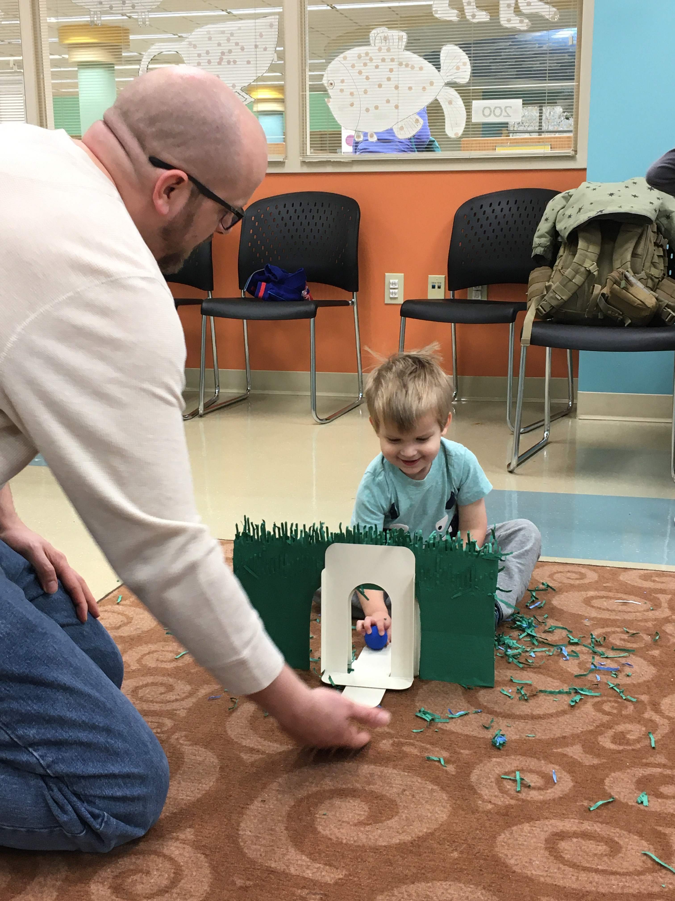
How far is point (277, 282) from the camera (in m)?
3.70
